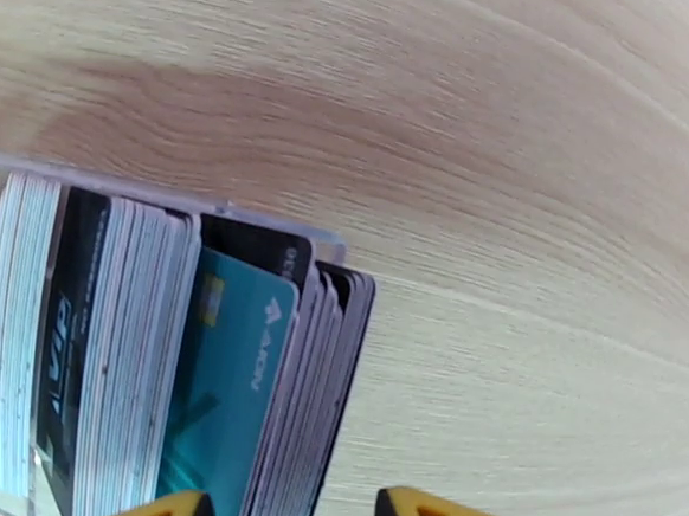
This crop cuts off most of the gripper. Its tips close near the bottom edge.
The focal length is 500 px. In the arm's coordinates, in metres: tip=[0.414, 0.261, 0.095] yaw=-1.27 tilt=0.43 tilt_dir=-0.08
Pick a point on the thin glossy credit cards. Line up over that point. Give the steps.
Thin glossy credit cards: at (237, 389)
Going straight down, the gripper lands at: (292, 494)
Gap right in the image ≈ -0.011 m
Gap up in the image ≈ 0.023 m
Image right, in the arm's axes = (cos(yaw), sin(yaw)) = (cos(-1.27), sin(-1.27)) = (0.296, -0.955)
Image up, in the arm's axes = (-sin(yaw), cos(yaw)) = (0.955, 0.296)
Move = gap right · image right + gap up · image up = -0.011 · (0.296, -0.955) + 0.023 · (0.955, 0.296) = (0.019, 0.017) m
Goal = tip + move = (0.414, 0.261) + (0.019, 0.017) = (0.433, 0.278) m
Length of the move = √(0.019² + 0.017²) = 0.025 m
Lined up before the move (within 0.02 m)? 0.025 ≥ 0.02, so no
